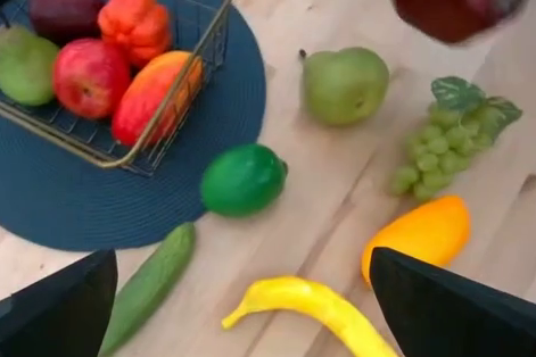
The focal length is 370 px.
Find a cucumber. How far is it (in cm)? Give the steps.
Position in the image: (146, 289)
Edges: (130, 278), (160, 304)
Span in the image = sqrt((160 - 130)^2 + (304 - 278)^2) = 40 px
Physical span: about 3.8 cm
Distance from the camera = focal length * physical span / span in the image = 370 * 3.8 / 40 = 35.1 cm
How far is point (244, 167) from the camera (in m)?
0.337
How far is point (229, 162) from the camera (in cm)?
34.2
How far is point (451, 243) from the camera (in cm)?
31.5
